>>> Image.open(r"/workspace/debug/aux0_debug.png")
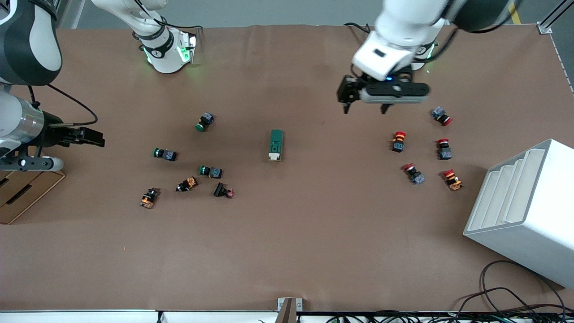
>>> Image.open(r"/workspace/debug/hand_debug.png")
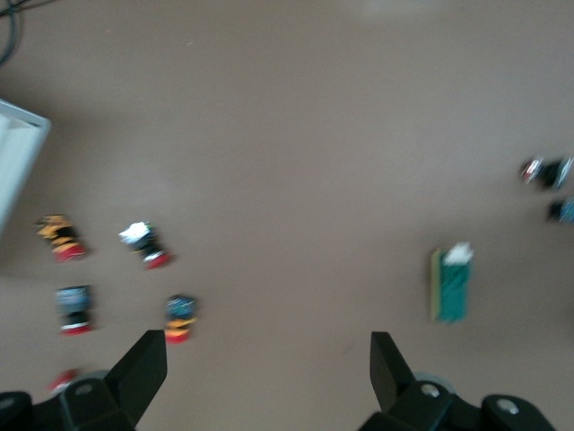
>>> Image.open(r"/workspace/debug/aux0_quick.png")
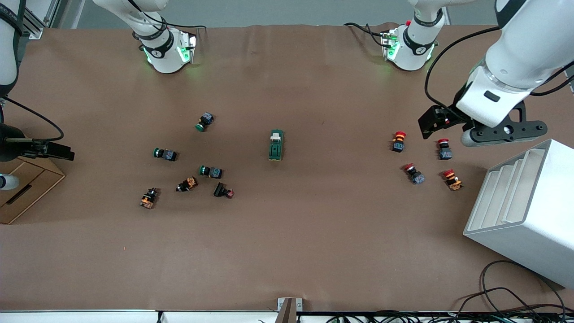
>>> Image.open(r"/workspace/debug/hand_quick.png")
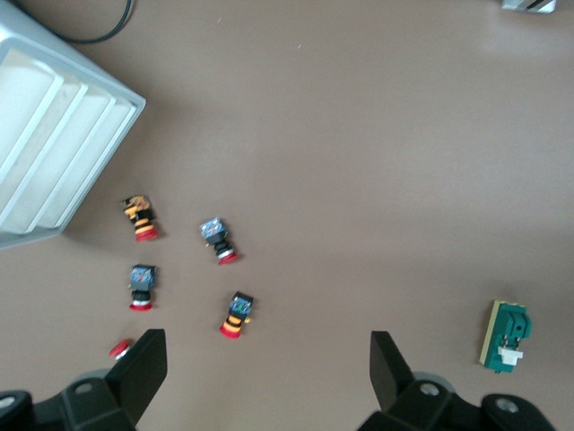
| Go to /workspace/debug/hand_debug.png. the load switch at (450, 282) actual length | 5.5 inches |
